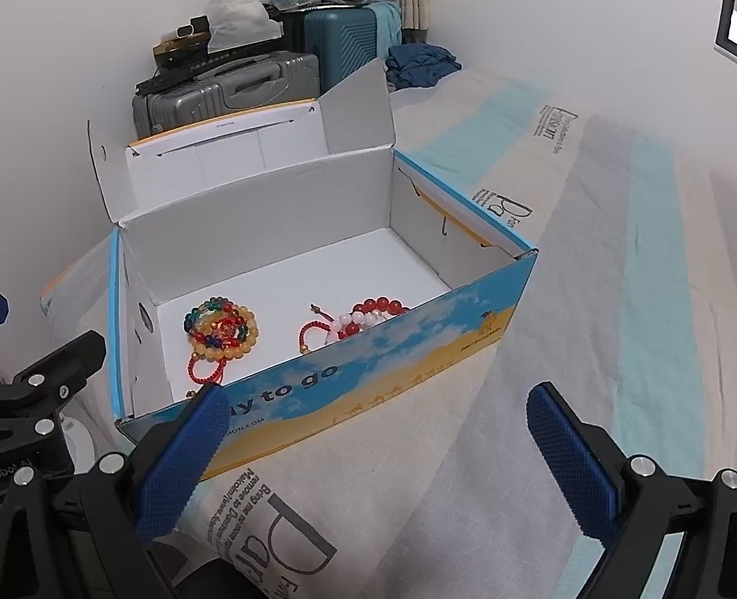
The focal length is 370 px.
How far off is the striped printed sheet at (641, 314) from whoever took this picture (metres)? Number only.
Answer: 0.414
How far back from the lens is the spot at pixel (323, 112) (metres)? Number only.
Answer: 0.587
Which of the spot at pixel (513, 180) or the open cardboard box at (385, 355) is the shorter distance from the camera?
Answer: open cardboard box at (385, 355)
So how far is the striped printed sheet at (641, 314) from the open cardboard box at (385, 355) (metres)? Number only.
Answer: 0.398
